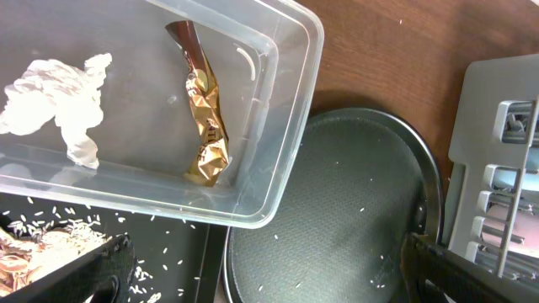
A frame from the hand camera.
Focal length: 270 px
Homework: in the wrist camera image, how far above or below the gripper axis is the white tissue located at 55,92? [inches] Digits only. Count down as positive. -0.9
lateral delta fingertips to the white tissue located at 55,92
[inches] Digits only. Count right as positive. -6.5
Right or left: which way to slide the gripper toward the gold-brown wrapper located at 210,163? left
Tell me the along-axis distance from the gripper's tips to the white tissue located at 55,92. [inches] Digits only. 5.4
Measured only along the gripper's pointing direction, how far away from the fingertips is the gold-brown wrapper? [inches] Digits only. 6.8
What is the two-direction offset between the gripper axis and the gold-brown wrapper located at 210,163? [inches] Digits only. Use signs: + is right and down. -2.3, 2.4
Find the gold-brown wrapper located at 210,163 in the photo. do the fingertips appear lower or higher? lower
